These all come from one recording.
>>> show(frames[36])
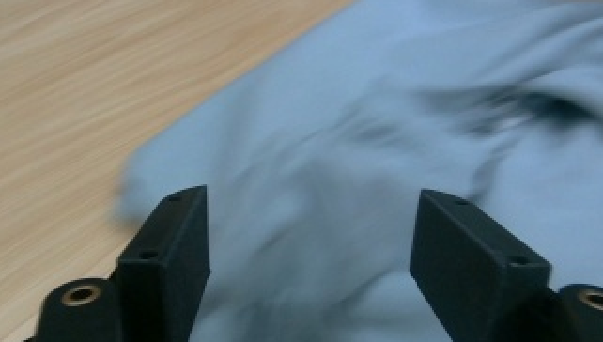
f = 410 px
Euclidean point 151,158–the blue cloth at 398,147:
14 centimetres.
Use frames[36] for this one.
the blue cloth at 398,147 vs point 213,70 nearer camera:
The blue cloth at 398,147.
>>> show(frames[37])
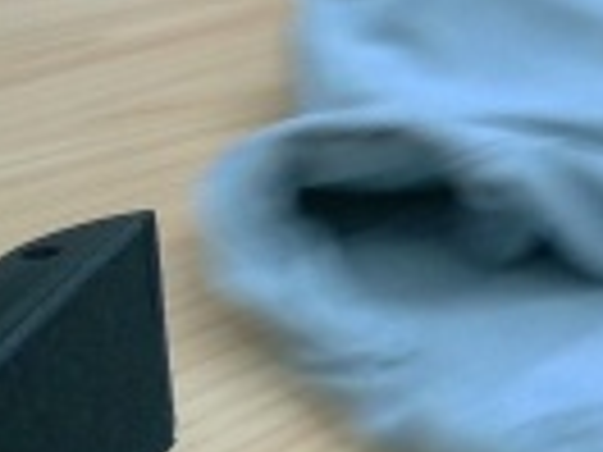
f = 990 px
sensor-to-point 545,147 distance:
20 centimetres.
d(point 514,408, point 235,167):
8 centimetres.
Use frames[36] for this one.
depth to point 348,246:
19 centimetres.
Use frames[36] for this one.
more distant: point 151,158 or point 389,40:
Point 389,40.
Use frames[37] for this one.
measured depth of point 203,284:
23 centimetres.
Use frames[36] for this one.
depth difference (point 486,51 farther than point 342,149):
6 centimetres.
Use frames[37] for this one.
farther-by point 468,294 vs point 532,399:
3 centimetres.
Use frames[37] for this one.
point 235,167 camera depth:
22 centimetres.
